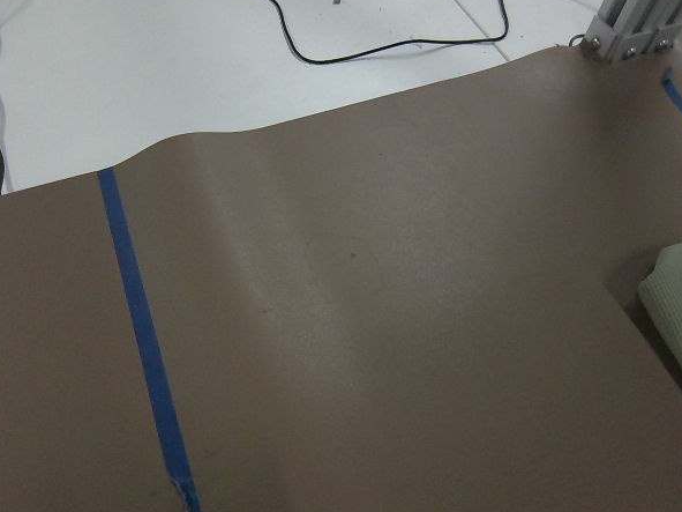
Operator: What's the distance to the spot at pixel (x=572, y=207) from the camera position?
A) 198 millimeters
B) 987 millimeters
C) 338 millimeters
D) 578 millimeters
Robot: C)
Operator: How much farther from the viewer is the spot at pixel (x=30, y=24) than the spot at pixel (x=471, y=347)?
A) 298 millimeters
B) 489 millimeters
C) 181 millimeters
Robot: A)
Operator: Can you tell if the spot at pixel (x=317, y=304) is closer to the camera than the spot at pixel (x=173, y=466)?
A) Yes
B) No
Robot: B)
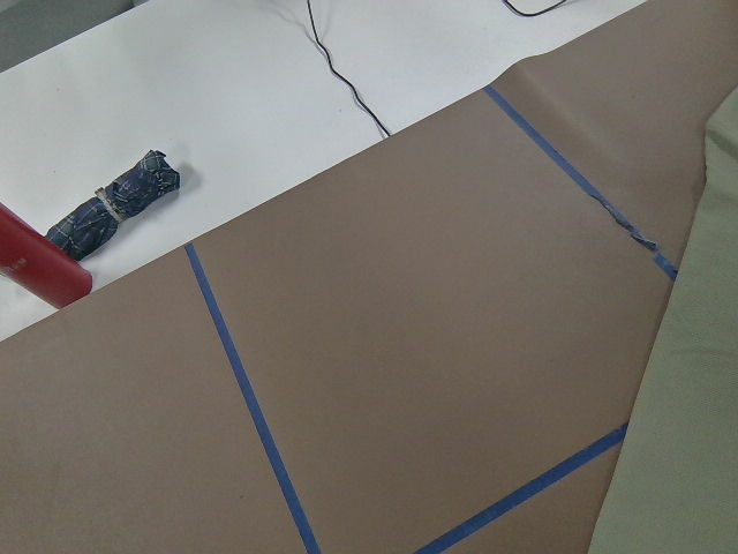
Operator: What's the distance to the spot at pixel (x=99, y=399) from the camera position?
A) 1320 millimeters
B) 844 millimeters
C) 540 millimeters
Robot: C)
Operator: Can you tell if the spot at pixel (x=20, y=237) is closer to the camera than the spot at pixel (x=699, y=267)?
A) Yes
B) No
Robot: B)
